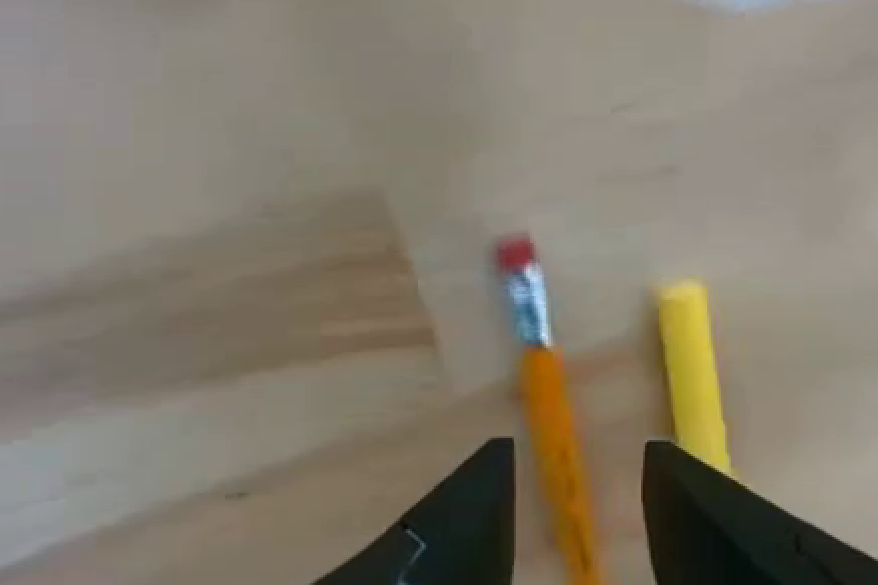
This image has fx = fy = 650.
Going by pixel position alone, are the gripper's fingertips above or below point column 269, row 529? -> The gripper's fingertips appear above point column 269, row 529 in the picture.
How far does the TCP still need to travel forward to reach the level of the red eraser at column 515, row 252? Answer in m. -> I'd say 0.024 meters.
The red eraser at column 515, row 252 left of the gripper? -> Yes.
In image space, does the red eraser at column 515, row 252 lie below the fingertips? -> No.
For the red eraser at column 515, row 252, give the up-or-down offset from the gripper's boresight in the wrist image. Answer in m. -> The red eraser at column 515, row 252 is 0.032 meters up.
